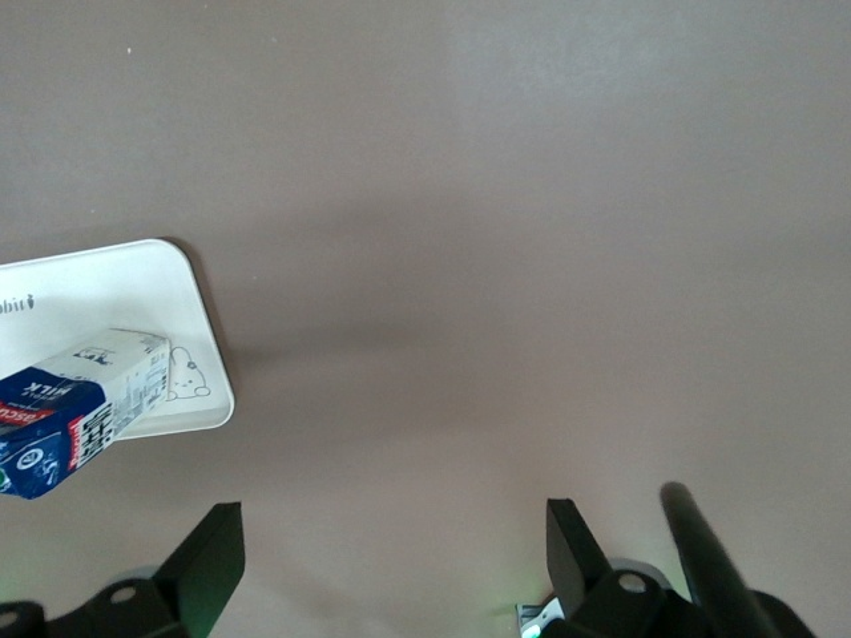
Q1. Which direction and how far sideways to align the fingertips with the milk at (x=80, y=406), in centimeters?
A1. 28.0 cm to the left.

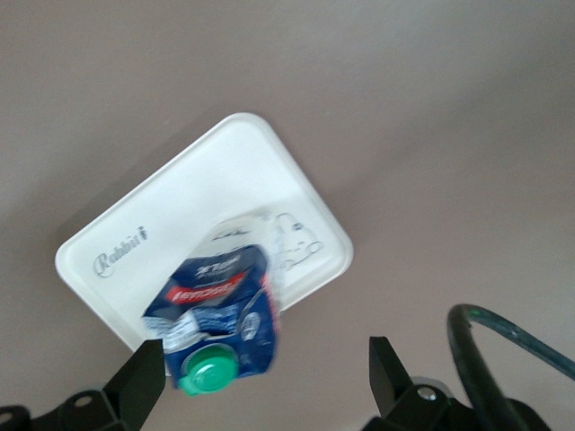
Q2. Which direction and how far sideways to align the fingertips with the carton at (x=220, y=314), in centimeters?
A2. 3.1 cm to the left.

